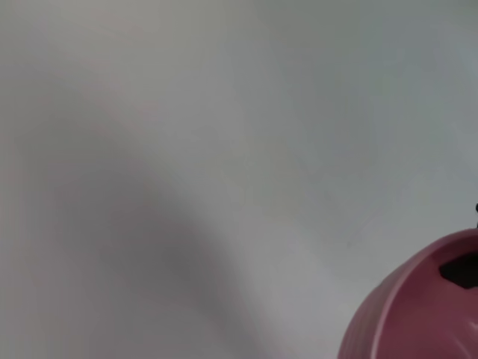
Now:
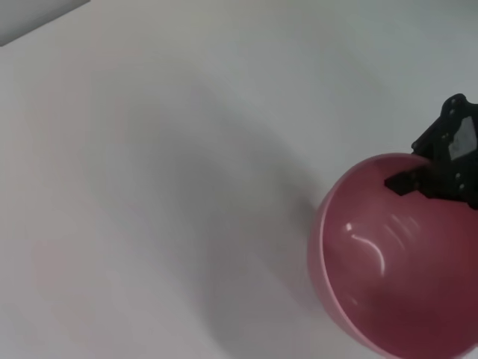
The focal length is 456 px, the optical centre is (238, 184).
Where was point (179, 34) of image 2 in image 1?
out of view
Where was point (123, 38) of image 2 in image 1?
out of view
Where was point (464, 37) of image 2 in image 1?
out of view
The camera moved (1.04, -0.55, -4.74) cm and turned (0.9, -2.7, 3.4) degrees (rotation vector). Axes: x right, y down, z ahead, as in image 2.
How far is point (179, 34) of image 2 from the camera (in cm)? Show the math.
Same point in image 1: out of view, so can't triangulate
Depth ≈ 44.5 cm
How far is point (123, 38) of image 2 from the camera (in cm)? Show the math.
Same point in image 1: out of view, so can't triangulate
Depth ≈ 43.1 cm
